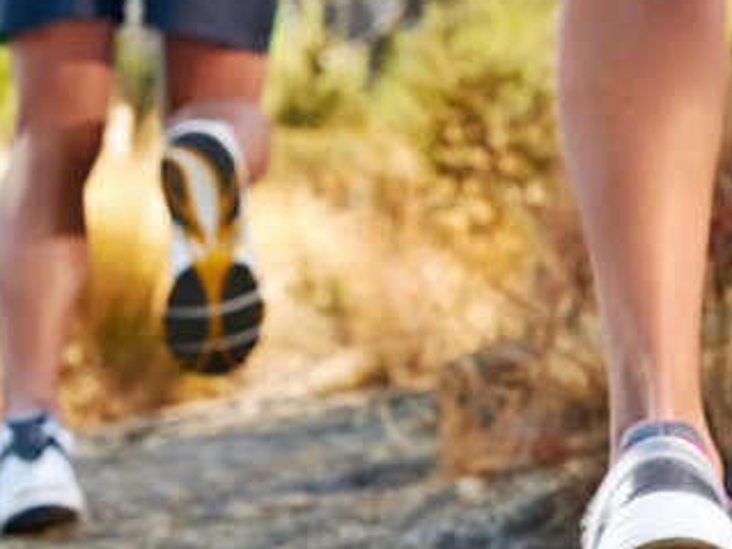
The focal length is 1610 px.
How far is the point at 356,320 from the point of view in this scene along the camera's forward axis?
4.70 meters

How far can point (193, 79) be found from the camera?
281 cm

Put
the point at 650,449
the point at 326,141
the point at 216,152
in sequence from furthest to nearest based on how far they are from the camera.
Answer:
1. the point at 326,141
2. the point at 216,152
3. the point at 650,449

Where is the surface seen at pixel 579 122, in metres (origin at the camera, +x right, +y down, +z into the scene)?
(0.18, -0.13, 1.34)

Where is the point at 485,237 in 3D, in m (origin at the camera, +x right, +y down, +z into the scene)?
(0.33, -0.10, 4.43)

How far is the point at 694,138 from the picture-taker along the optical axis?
1314 mm

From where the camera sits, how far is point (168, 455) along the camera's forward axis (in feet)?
11.6

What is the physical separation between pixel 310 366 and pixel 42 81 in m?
2.38

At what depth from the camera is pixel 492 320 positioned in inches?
149

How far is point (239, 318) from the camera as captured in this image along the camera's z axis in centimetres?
252

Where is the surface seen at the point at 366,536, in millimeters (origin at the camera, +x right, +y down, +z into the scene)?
(1, 409, 2510)

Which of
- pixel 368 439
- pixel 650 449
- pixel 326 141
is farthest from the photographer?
pixel 326 141

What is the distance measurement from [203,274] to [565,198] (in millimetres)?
930

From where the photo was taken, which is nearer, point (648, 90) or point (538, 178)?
point (648, 90)

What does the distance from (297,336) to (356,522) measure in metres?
2.79

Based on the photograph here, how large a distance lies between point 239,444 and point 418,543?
1.23 meters

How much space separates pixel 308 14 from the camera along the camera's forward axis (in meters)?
9.11

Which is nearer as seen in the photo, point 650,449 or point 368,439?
point 650,449

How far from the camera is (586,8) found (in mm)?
1357

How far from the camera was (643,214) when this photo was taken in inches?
50.6

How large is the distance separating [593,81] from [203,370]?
1.36 meters

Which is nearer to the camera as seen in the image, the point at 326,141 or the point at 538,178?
the point at 538,178

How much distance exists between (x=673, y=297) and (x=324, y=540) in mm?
1349
